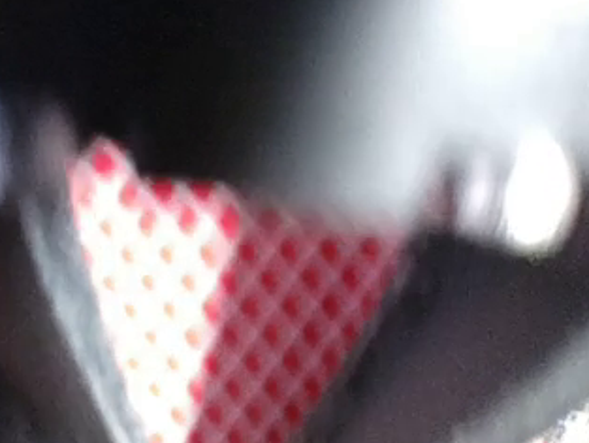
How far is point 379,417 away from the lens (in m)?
0.048

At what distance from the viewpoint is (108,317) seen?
0.196ft

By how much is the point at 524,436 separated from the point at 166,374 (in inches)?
1.32

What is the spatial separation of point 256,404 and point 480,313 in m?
0.027

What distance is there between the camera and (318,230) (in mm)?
61

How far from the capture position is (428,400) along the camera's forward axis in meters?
0.044

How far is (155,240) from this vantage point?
61mm

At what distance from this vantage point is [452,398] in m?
0.042

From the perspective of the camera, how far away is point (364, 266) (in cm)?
6.1

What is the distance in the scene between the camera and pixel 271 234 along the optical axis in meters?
0.061

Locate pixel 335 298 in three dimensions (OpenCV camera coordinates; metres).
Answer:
(0.004, 0.007, 0.061)

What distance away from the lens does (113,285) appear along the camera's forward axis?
2.37 inches

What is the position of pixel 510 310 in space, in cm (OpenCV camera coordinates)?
(1.4, 0.6, 4.0)

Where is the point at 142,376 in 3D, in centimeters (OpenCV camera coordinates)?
(-1.4, 1.5, 6.0)
